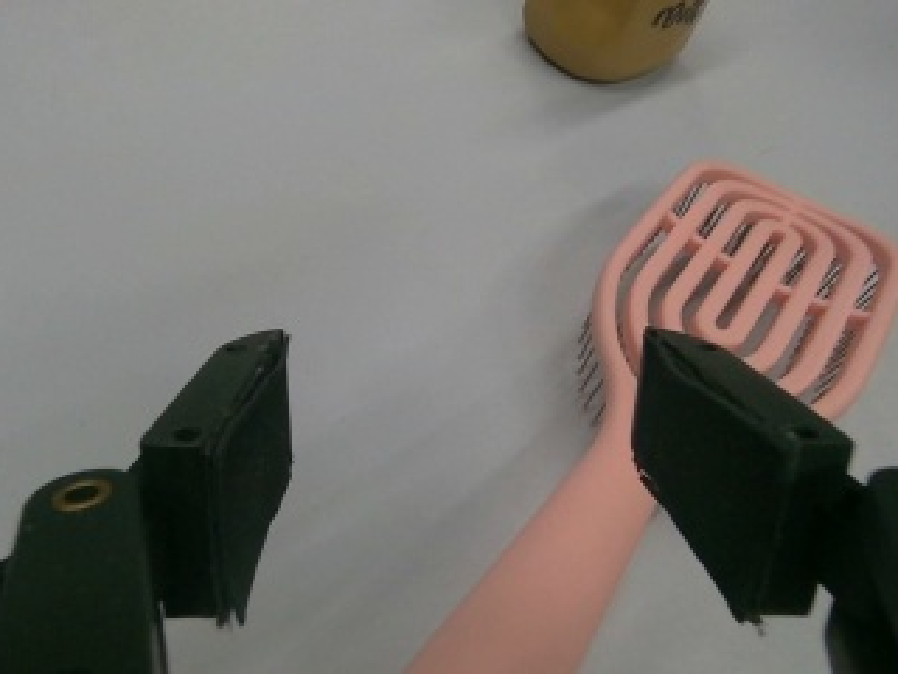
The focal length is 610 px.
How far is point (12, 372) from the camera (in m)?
0.17
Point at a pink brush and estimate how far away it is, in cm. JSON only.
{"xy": [742, 268], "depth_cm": 18.2}
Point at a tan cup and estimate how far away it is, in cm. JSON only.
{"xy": [610, 40], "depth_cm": 26.9}
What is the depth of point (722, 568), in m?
0.08
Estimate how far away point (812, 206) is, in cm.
21.2
